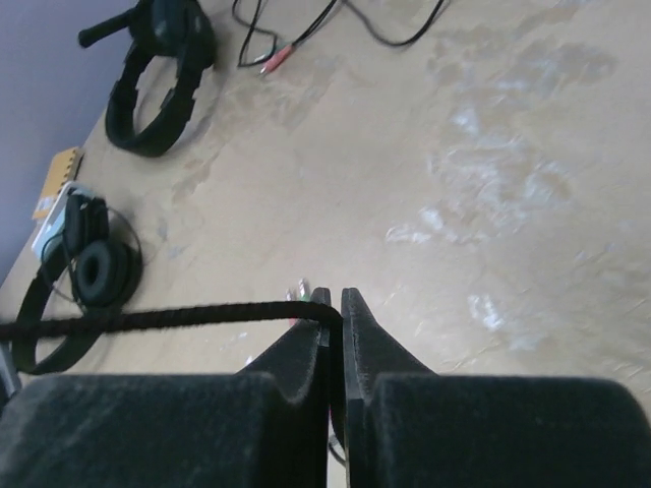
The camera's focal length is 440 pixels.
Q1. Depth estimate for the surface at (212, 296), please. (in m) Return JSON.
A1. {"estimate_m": 0.387}

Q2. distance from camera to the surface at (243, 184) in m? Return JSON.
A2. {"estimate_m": 0.411}

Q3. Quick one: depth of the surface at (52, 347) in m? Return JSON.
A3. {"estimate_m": 0.509}

